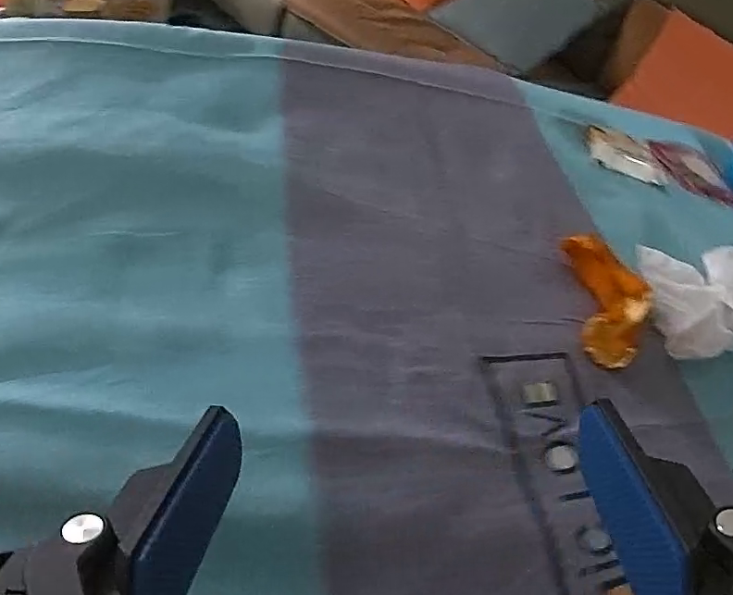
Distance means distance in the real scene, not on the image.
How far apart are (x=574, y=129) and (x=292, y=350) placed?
0.269 metres

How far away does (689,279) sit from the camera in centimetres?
22.7

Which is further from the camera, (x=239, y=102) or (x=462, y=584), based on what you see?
(x=239, y=102)

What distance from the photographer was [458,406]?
0.173 meters

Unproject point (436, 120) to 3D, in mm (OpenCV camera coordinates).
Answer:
(38, -97, 300)

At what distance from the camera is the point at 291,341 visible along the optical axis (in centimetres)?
17.5

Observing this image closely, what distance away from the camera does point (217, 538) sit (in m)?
0.125

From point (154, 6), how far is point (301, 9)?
64.7 cm

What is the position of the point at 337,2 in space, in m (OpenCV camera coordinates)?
(-0.090, -0.791, 1.384)

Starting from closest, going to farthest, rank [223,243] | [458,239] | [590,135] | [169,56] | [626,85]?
1. [223,243]
2. [458,239]
3. [169,56]
4. [590,135]
5. [626,85]

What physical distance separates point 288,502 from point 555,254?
0.548ft

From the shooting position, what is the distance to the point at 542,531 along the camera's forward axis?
0.148m

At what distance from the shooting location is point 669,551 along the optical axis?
6.6 cm

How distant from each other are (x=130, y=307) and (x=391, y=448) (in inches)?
3.53

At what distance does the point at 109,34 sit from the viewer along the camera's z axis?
0.272m

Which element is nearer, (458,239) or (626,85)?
(458,239)

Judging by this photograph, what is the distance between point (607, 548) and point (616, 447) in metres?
0.080

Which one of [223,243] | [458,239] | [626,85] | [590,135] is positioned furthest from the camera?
[626,85]

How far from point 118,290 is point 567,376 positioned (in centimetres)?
15.7

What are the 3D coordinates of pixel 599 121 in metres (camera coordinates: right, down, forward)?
(0.167, -0.126, 0.370)

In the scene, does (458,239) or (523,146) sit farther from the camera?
(523,146)

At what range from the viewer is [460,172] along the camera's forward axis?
10.70 inches

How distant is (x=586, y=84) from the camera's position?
1355mm
